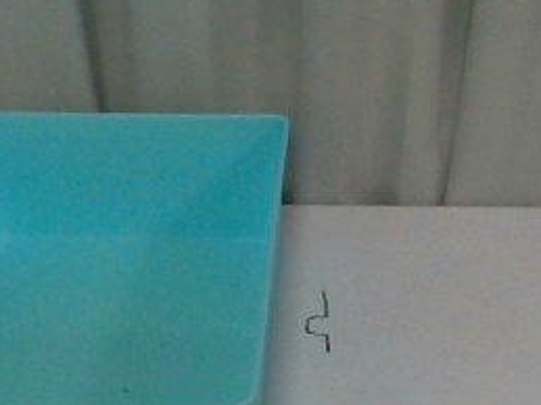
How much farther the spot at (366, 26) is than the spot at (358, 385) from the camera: 9.3 centimetres.
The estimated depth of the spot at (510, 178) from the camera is 63.1 centimetres.
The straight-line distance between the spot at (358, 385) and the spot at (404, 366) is 3.5 centimetres.
